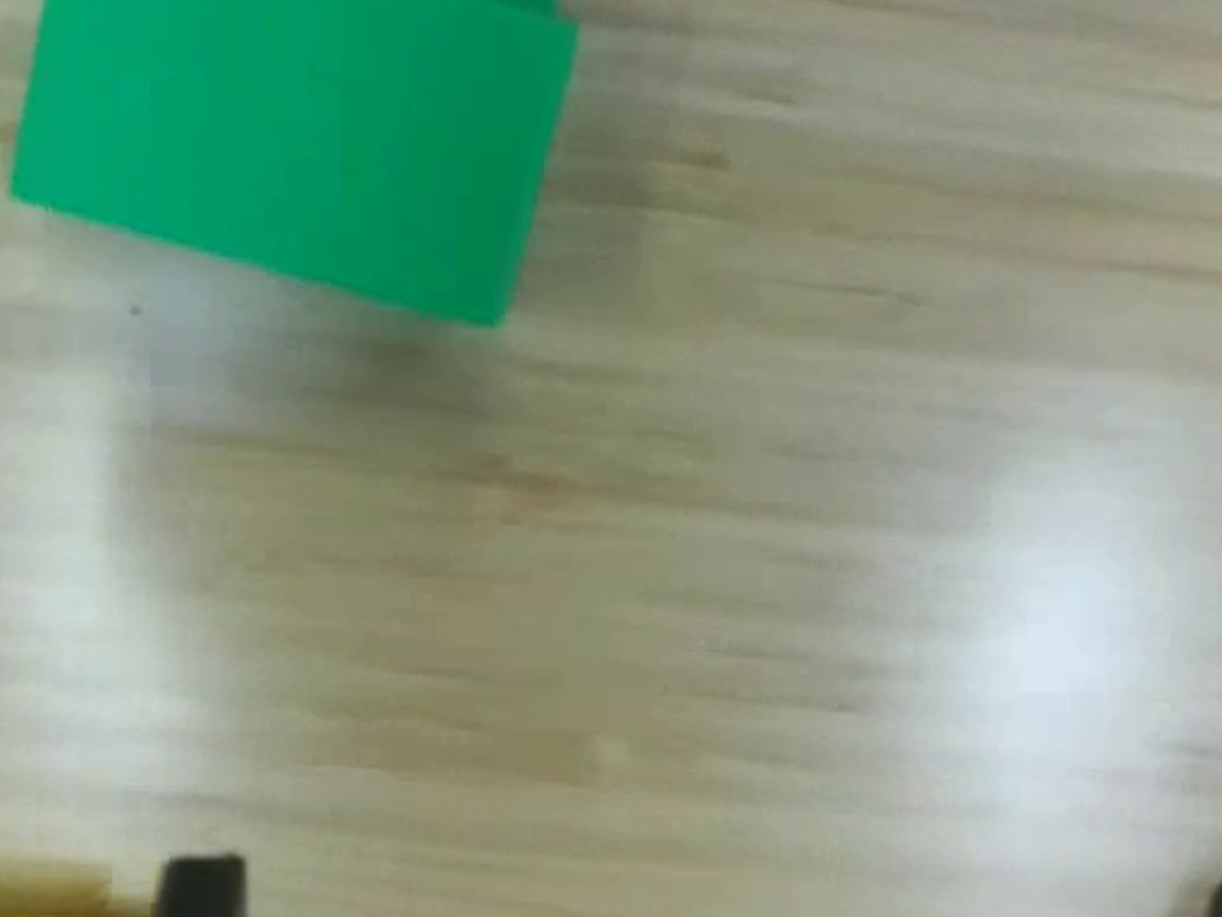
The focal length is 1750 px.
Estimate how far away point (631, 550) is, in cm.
26.5
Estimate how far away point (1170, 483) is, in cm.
26.7
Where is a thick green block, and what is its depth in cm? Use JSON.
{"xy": [294, 106], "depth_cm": 21.2}
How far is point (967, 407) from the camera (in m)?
0.26
